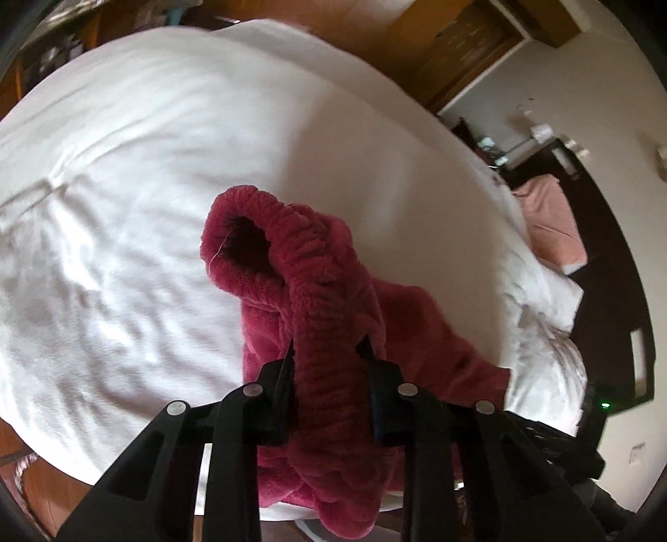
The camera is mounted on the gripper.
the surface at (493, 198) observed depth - 50.7 inches
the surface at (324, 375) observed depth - 3.4 inches
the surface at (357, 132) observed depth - 15.9 inches
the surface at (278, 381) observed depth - 3.2 inches
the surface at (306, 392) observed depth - 3.2 inches
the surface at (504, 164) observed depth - 66.3 inches
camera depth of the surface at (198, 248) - 10.1 inches
